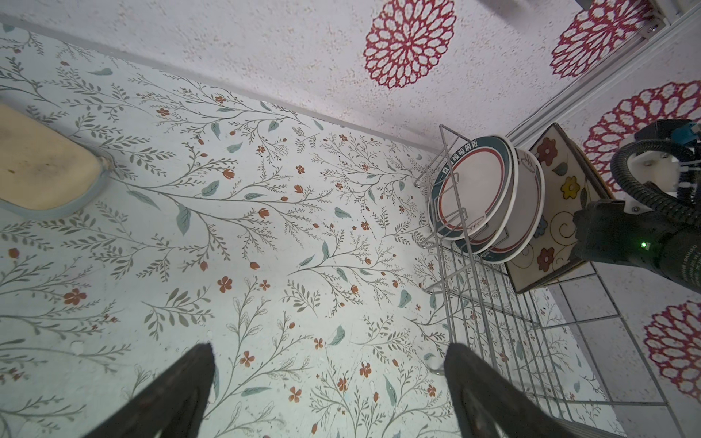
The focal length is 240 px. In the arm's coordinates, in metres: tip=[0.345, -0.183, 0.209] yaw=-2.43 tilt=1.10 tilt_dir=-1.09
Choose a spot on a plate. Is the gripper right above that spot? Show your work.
Plate: at (522, 224)
Going straight down, the gripper lands at: (243, 379)
Error right in the image: about 0.382 m
Error up in the image: about 0.196 m
Image right, in the arm's axes = (cos(yaw), sin(yaw)) = (cos(-2.43), sin(-2.43)) = (-0.757, -0.653)
Image up, in the arm's axes = (-sin(yaw), cos(yaw)) = (0.653, -0.757)
Move = error right * image right + error up * image up = 0.382 * (-0.757, -0.653) + 0.196 * (0.653, -0.757) = (-0.161, -0.398) m
Target = tip + move = (0.345, -0.183) + (-0.161, -0.398) = (0.184, -0.581) m
Length of the move = sqrt((-0.161)^2 + (-0.398)^2) = 0.429 m
Lined up (within 0.02 m)? 0.429 >= 0.02, so no
